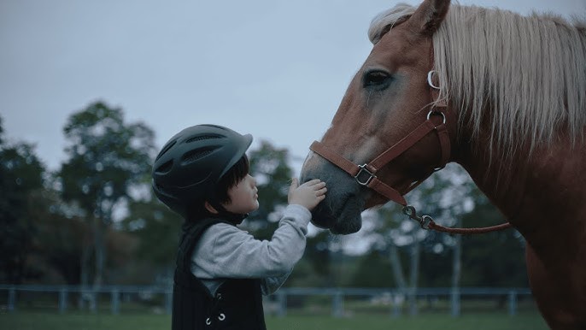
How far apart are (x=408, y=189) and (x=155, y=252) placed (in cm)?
4245

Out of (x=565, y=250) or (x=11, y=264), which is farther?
(x=11, y=264)

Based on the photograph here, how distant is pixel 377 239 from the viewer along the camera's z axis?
45188mm

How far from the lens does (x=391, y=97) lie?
2.28m

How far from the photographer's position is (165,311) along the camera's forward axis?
23.2 meters

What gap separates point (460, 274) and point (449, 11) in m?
40.3

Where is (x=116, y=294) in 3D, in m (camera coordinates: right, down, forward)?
(-6.94, 5.09, 19.94)

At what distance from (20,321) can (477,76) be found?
12372mm

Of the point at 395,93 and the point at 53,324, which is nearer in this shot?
the point at 395,93

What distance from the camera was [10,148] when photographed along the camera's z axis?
12.4 meters

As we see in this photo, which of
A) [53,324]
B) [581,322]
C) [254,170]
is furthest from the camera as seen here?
[254,170]

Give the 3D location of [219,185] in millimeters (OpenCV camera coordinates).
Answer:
(-326, 92, 2240)

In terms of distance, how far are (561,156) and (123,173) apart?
3178 centimetres

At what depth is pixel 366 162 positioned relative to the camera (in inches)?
88.6

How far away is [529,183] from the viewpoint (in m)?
2.19

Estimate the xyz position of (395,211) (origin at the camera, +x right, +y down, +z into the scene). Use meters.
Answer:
(7.69, 3.51, 38.22)

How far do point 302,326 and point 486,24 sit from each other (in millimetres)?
12288

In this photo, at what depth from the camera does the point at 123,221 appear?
154ft

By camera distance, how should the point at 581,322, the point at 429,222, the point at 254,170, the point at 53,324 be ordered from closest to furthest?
the point at 581,322 < the point at 429,222 < the point at 53,324 < the point at 254,170

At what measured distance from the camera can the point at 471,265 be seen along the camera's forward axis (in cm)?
4012

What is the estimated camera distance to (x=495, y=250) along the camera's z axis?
38594 millimetres

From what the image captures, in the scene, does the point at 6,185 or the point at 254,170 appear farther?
the point at 254,170

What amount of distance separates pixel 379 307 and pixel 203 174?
24675mm
